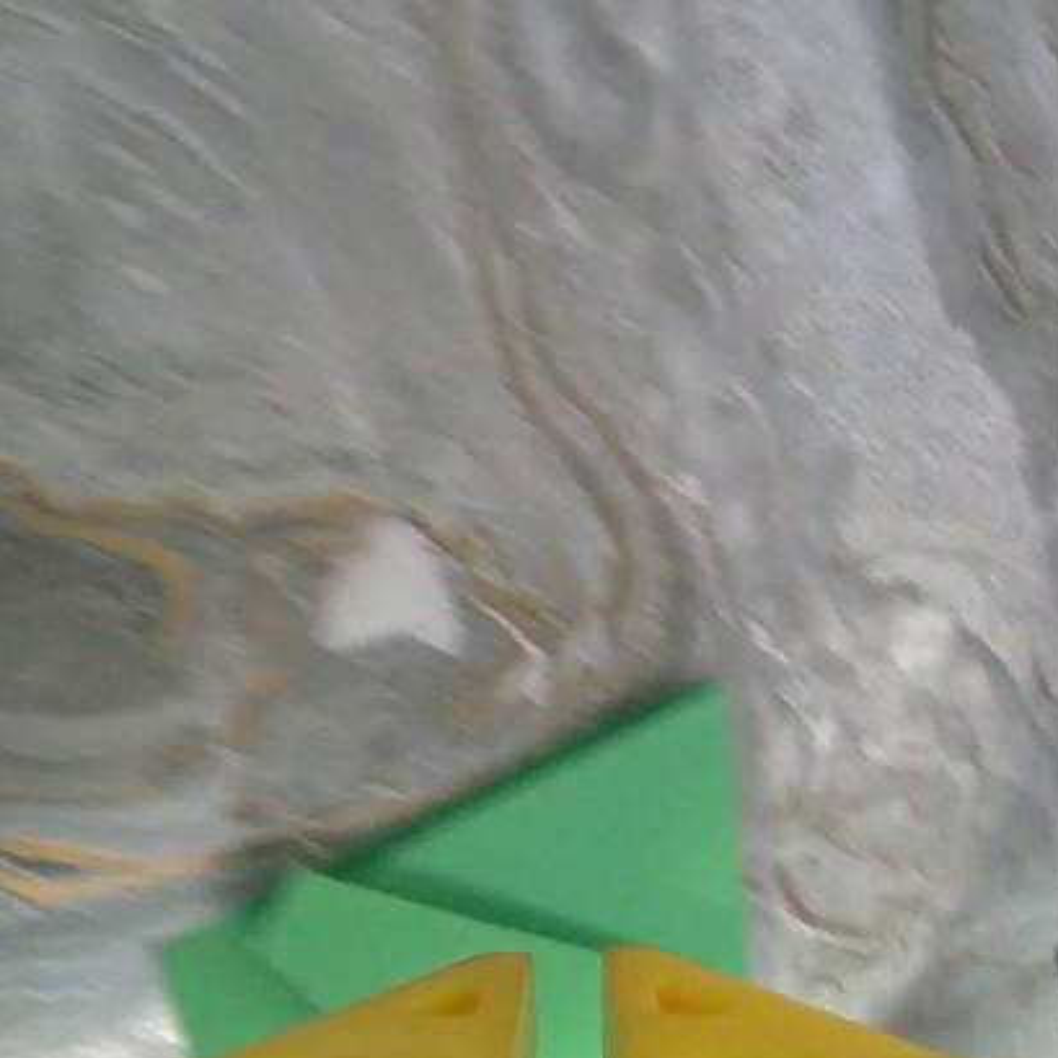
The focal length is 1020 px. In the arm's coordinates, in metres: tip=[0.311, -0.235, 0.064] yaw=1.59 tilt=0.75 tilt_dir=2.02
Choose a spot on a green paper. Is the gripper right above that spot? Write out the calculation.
Green paper: at (342, 942)
Where the gripper would land: (305, 844)
Gap right in the picture ≈ 0.004 m
Gap up in the picture ≈ -0.014 m
Picture right, in the arm's axes = (cos(yaw), sin(yaw)) = (cos(1.59), sin(1.59)) = (-0.019, 1.000)
Picture up, in the arm's axes = (-sin(yaw), cos(yaw)) = (-1.000, -0.019)
Move = gap right * picture right + gap up * picture up = 0.004 * (-0.019, 1.000) + (-0.014) * (-1.000, -0.019) = (0.014, 0.004) m
Target = tip + move = (0.311, -0.235) + (0.014, 0.004) = (0.325, -0.231) m
Distance to move = sqrt(0.014^2 + 0.004^2) = 0.015 m
Lined up (within 0.02 m)? 0.015 < 0.02, so yes
